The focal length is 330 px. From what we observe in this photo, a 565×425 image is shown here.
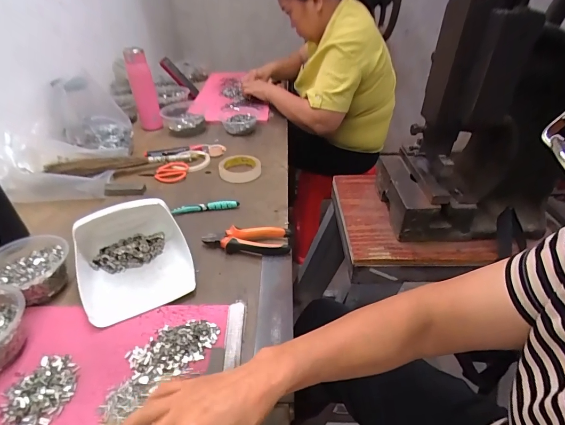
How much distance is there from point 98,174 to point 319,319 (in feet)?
1.885

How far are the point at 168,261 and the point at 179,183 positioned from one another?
0.261 m

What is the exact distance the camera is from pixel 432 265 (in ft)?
1.966

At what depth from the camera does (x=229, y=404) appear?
0.960 feet

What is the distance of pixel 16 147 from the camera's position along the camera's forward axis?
0.727 m

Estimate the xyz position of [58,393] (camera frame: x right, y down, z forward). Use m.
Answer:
(-0.247, 0.200, 0.361)

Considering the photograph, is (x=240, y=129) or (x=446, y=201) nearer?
(x=446, y=201)

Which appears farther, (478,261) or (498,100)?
(478,261)

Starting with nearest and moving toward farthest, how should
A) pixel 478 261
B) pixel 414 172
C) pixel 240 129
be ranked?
pixel 478 261, pixel 414 172, pixel 240 129

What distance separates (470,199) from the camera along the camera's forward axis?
1.981 ft

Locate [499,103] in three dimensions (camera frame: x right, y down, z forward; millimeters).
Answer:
(331, -166, 499)

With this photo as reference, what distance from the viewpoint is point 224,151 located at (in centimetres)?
86.8

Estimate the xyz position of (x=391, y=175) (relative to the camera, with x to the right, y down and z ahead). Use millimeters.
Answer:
(224, -75, 672)

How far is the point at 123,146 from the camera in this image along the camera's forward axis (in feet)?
2.690

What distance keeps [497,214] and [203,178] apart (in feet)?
2.023

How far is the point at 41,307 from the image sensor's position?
45.6 centimetres

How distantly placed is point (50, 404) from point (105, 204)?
41.3 centimetres

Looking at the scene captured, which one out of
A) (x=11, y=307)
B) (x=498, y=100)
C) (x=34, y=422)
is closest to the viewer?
(x=34, y=422)

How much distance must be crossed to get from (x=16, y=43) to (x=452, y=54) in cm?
93.0

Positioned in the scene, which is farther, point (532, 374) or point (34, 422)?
point (34, 422)

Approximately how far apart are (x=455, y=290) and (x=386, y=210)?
361mm

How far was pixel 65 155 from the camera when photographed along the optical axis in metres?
0.737

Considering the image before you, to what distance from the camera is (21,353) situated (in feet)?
1.314
